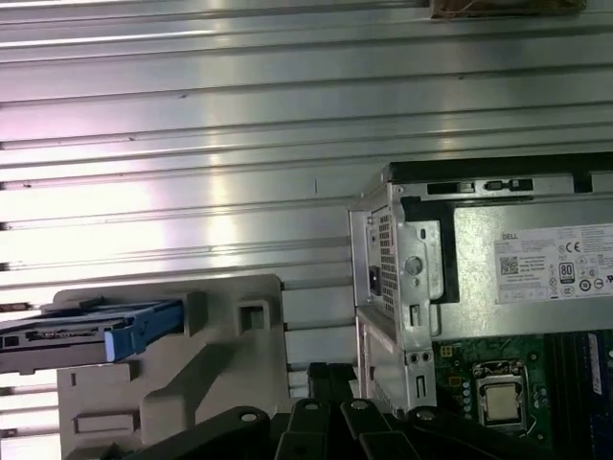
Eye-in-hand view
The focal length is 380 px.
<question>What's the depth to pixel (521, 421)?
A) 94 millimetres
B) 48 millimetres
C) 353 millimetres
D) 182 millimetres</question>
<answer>C)</answer>
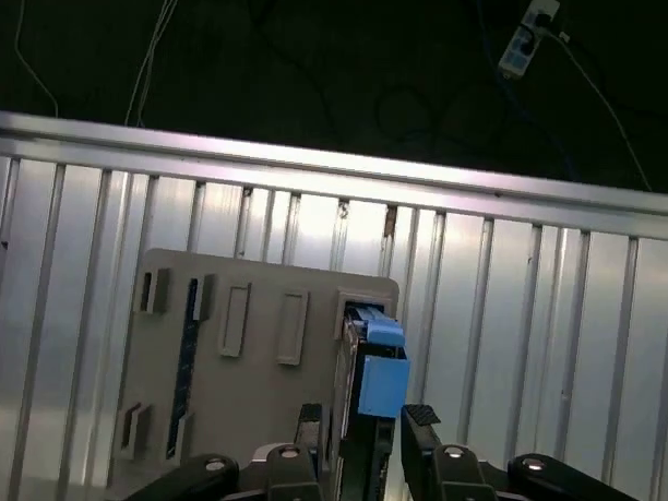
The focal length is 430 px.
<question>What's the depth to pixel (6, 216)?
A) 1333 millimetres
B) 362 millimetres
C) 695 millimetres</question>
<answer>B)</answer>
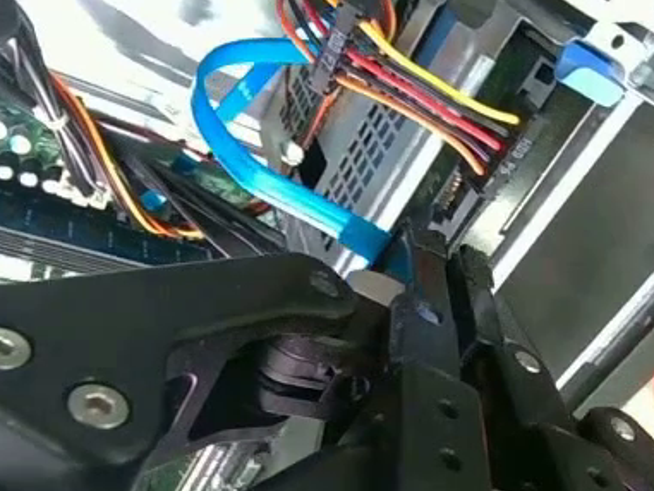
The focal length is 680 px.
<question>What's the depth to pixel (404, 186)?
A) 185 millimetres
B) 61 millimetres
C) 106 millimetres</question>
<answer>A)</answer>
